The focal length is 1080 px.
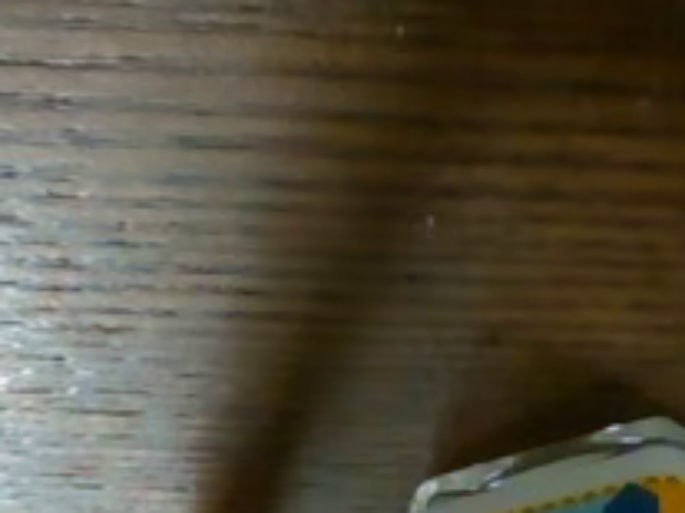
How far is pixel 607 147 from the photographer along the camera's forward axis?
7.5 centimetres

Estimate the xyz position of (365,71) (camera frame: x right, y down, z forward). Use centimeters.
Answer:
(0.2, -1.3, 7.6)

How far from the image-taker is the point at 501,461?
0.296 feet

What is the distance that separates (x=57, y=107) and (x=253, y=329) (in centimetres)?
2.2

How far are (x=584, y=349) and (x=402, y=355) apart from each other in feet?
0.048

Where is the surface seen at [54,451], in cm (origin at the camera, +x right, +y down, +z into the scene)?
(-2.4, 1.7, 10.2)

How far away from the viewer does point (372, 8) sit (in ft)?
0.242

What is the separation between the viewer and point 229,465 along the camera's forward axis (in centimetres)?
9.9

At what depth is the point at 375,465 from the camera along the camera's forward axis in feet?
0.314

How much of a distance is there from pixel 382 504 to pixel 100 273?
1.22 inches

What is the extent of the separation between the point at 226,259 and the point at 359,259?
0.010 metres

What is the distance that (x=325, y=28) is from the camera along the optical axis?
0.075 metres

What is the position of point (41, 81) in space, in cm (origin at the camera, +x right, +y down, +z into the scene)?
(-2.0, -1.2, 8.2)

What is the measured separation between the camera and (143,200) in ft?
0.282

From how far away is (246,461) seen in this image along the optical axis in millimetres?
98

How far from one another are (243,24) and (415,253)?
20mm

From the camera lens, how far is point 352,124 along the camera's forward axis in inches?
3.10
